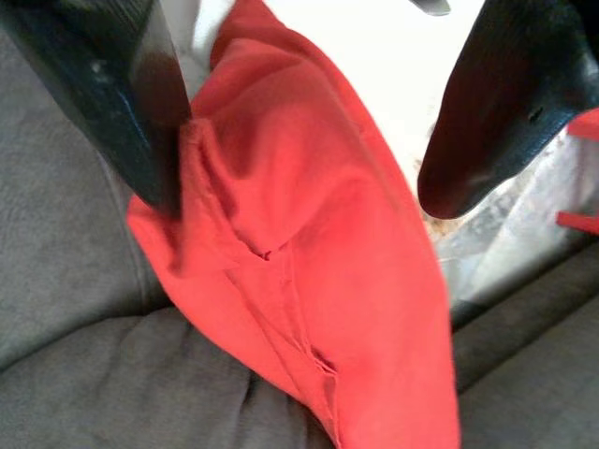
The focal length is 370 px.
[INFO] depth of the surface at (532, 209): 0.995 m
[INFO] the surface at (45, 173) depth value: 0.165 m
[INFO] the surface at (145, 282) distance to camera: 0.208 m
